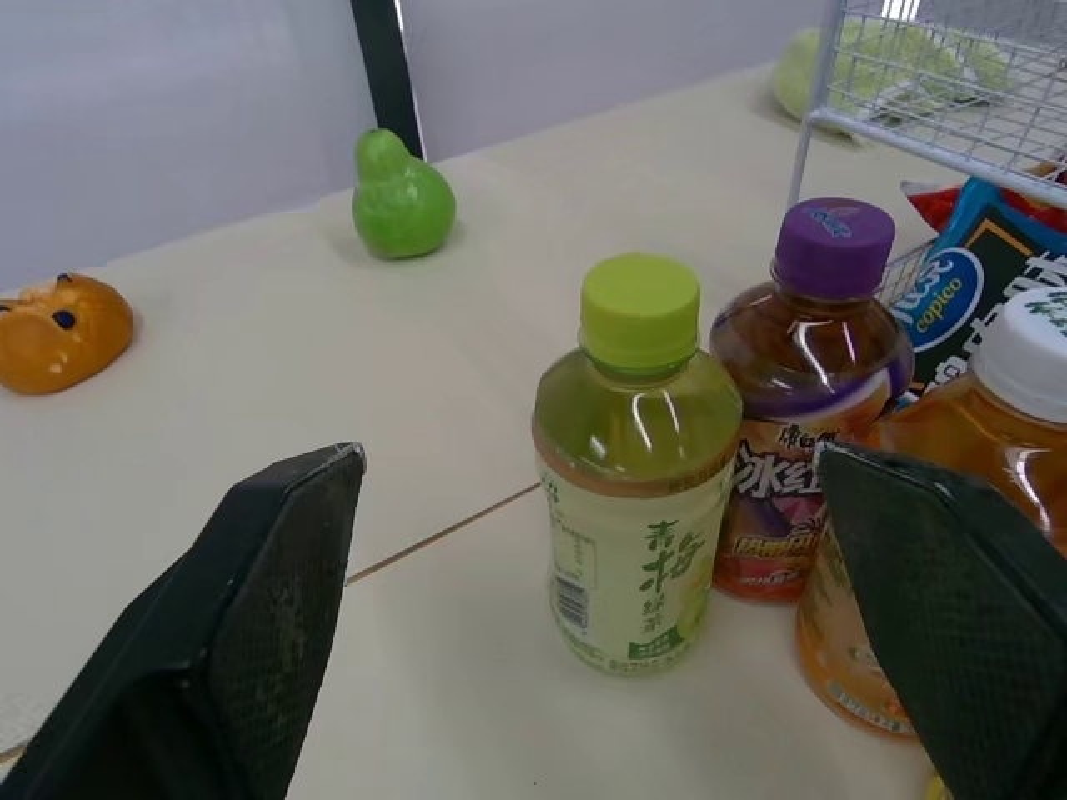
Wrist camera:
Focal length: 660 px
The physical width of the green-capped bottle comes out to 5.6 centimeters.
